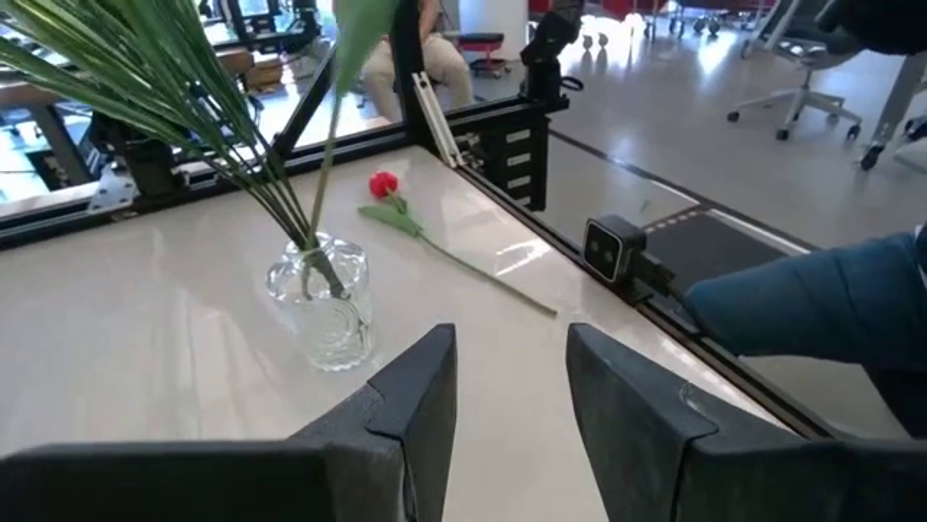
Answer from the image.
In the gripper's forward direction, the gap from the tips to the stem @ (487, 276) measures 32 centimeters.
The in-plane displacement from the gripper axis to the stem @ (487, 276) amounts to 1 centimeter to the right and 10 centimeters down.
